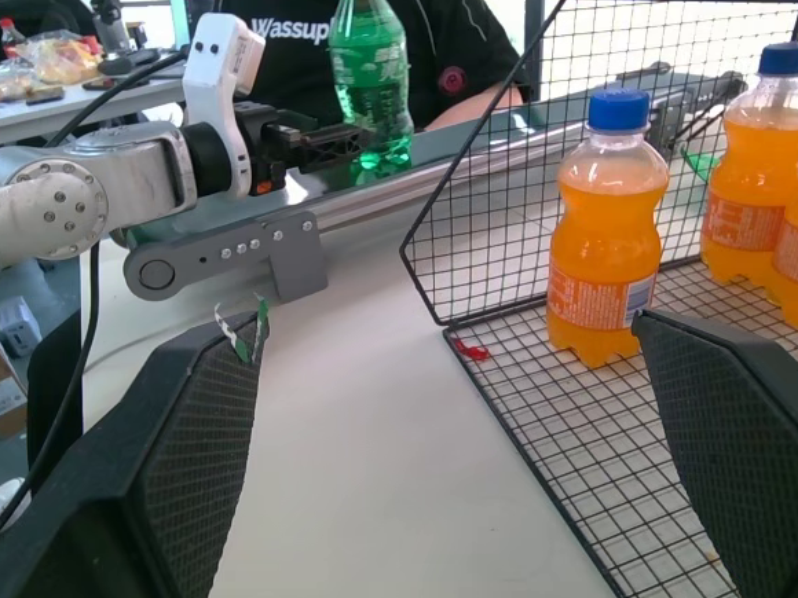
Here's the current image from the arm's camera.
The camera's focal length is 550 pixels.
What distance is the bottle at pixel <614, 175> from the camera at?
I'd say 27.8 cm.
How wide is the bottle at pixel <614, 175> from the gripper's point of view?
Something like 5.2 cm.
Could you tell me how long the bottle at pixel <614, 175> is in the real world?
Around 15.9 cm, longest side.
